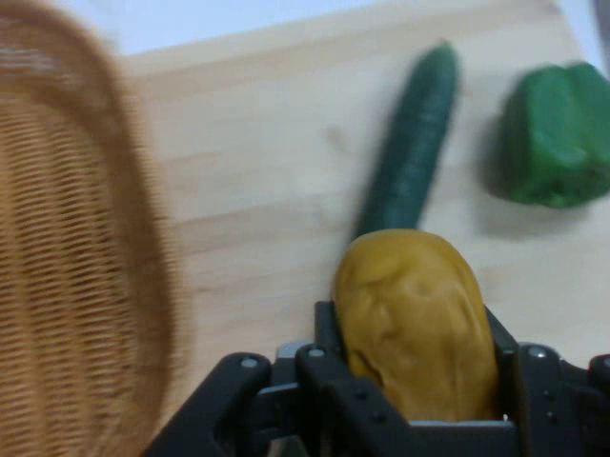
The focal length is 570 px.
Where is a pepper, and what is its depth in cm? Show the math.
Location: (556, 137)
Edges: (555, 66), (555, 207)
Size in the image = 207 - 66 = 141 px
True size ~ 8.5 cm
Distance = focal length * true size / size in the image = 570 * 8.5 / 141 = 34.4 cm
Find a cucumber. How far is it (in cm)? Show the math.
Location: (403, 176)
Edges: (387, 135), (438, 152)
Size in the image = sqrt((438 - 387)**2 + (152 - 135)**2) = 54 px
True size ~ 3.4 cm
Distance = focal length * true size / size in the image = 570 * 3.4 / 54 = 35.9 cm
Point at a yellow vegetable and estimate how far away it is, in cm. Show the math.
Location: (412, 316)
Edges: (345, 346), (484, 313)
Size in the image = sqrt((484 - 345)**2 + (346 - 313)**2) = 143 px
True size ~ 3.7 cm
Distance = focal length * true size / size in the image = 570 * 3.7 / 143 = 14.7 cm
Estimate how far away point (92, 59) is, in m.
0.356
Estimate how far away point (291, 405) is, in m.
0.129
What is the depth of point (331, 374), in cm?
12.2
